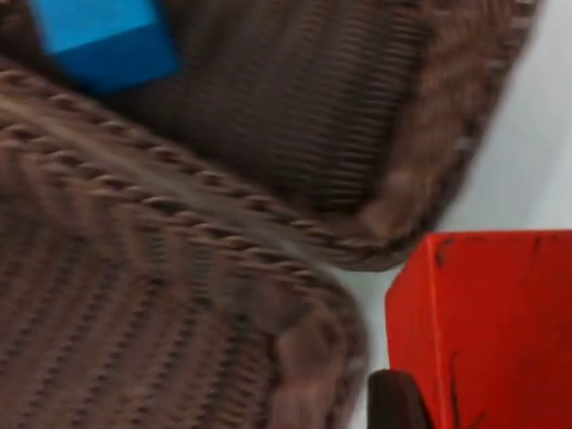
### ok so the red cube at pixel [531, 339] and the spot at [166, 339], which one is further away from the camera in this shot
The spot at [166, 339].

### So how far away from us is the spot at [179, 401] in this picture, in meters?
Roughly 0.312 m.

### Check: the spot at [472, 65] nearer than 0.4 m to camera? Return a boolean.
True

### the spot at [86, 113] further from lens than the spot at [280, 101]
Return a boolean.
False

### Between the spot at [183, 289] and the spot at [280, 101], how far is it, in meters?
Roughly 0.111 m.

